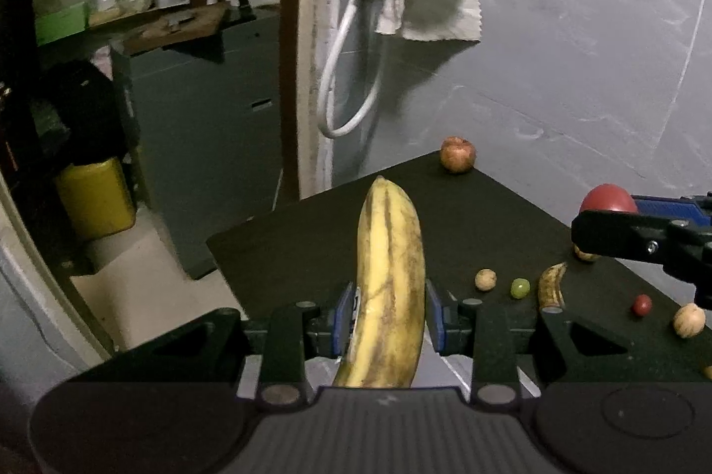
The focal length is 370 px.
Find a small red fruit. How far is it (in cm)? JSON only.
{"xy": [642, 305], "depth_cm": 41.4}
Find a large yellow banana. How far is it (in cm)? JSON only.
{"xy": [390, 281], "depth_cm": 14.1}
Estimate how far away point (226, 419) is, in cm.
4.9
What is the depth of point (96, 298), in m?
1.078
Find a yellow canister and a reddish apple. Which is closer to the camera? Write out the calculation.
Yellow canister: pixel (95, 197), depth ≈ 119.7 cm
Reddish apple: pixel (457, 153), depth ≈ 63.6 cm
Comparison: 63.6 < 119.7
Closer to the camera: reddish apple
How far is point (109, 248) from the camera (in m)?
1.296
